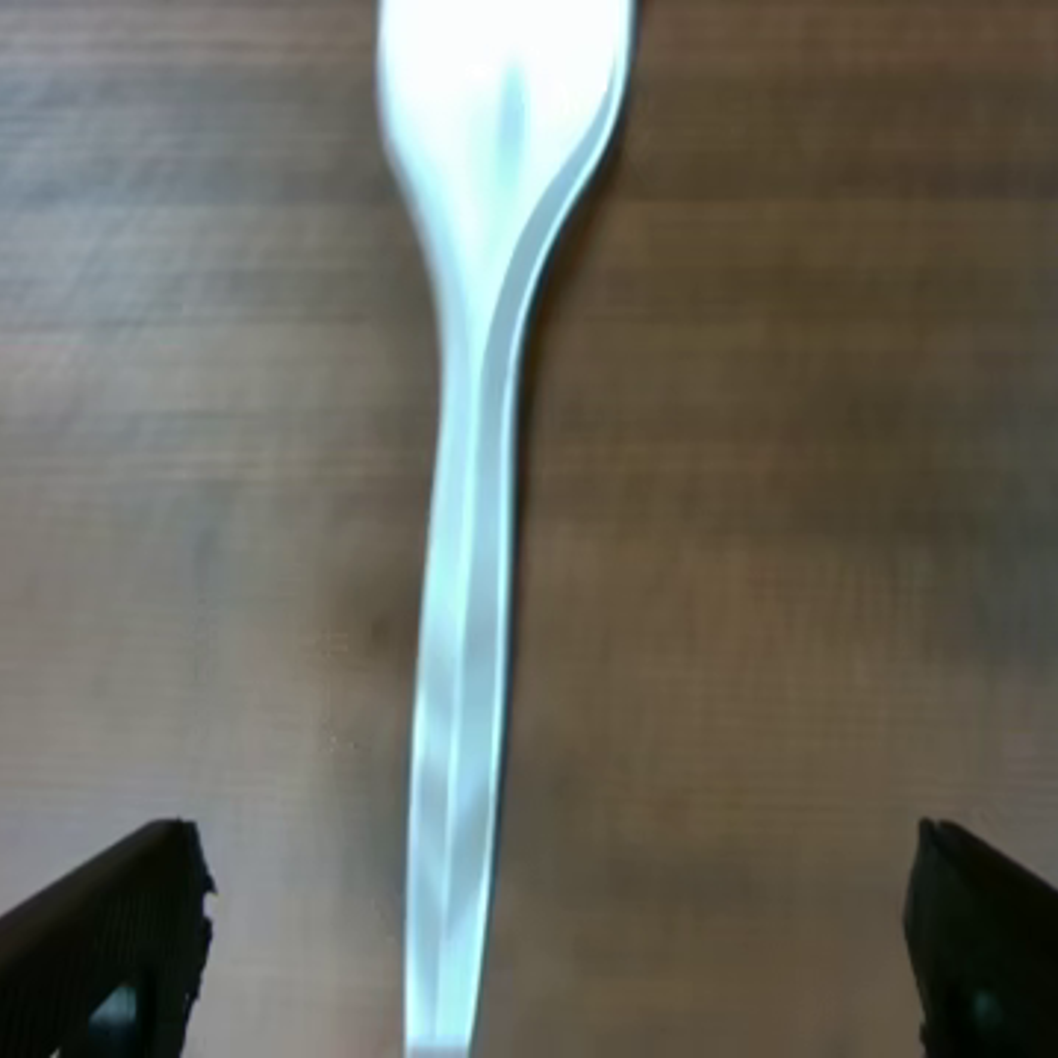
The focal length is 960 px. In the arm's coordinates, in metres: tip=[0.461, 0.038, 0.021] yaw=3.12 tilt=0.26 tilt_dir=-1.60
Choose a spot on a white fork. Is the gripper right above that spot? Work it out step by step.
White fork: pixel (496, 66)
Going straight down, the gripper lands at: (553, 741)
Error right in the image ≈ -0.007 m
Error up in the image ≈ 0.081 m
Image right, in the arm's axes = (cos(yaw), sin(yaw)) = (cos(3.12), sin(3.12)) = (-1.000, 0.022)
Image up, in the arm's axes = (-sin(yaw), cos(yaw)) = (-0.022, -1.000)
Move = error right · image right + error up · image up = -0.007 · (-1.000, 0.022) + 0.081 · (-0.022, -1.000) = (0.005, -0.081) m
New position = tip + move = (0.461, 0.038) + (0.005, -0.081) = (0.466, -0.043) m
Length of the move = √(0.005² + (-0.081)²) = 0.081 m
Lined up (within 0.02 m)? 0.081 ≥ 0.02, so no
